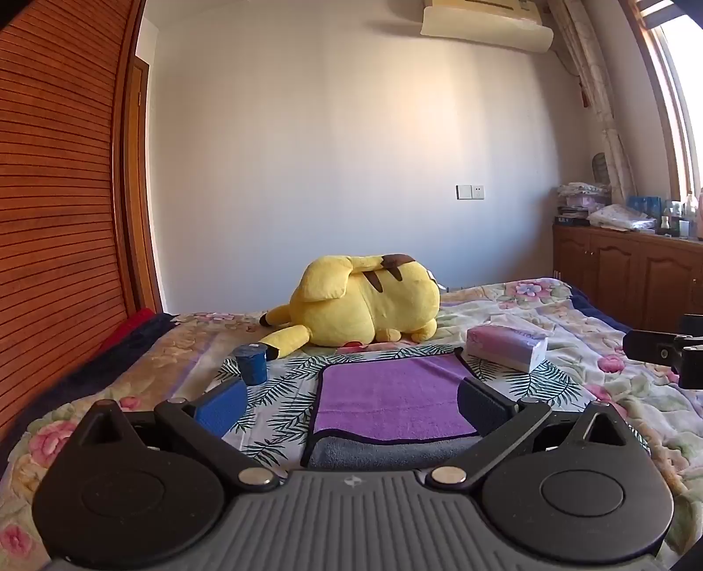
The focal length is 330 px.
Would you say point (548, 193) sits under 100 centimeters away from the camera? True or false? false
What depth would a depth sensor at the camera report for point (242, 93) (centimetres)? Around 147.9 centimeters.
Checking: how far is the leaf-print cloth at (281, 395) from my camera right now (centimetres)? 53.1 centimeters or so.
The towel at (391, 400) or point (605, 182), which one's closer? Looks like the towel at (391, 400).
